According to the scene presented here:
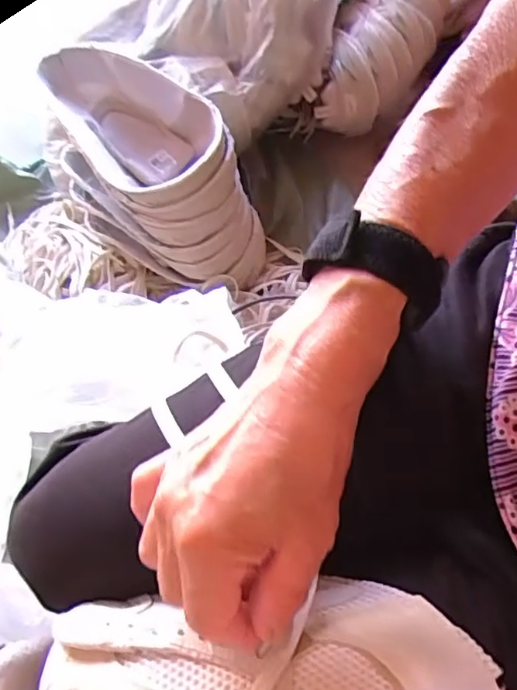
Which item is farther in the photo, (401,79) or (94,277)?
(401,79)

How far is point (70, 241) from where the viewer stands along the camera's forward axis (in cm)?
74.8

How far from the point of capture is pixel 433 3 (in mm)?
808

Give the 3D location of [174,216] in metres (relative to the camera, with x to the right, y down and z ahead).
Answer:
(-0.094, -0.143, 0.626)

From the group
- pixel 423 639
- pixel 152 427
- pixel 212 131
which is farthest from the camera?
pixel 212 131

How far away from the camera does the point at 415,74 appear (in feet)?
2.797

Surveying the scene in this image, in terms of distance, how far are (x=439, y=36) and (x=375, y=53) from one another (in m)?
0.152

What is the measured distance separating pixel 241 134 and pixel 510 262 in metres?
0.551

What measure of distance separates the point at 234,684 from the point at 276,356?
5.64 inches

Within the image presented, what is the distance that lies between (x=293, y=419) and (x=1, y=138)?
866mm

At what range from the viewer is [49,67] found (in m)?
0.639

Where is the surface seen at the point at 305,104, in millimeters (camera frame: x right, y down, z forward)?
(69, -351, 817)

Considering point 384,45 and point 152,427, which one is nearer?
point 152,427

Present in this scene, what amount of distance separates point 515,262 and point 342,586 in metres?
0.190

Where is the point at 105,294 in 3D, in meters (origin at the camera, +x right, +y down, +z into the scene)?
(-0.159, -0.052, 0.587)

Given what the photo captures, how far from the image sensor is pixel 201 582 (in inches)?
8.45

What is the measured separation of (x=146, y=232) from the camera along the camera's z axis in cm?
66.0

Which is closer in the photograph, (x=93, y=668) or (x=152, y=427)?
(x=93, y=668)

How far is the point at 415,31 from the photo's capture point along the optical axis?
813mm

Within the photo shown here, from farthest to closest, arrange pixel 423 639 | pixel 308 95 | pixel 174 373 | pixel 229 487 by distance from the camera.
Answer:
1. pixel 308 95
2. pixel 174 373
3. pixel 423 639
4. pixel 229 487

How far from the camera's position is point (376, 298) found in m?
0.218

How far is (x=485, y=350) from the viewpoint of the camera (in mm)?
285

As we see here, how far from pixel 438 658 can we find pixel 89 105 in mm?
652
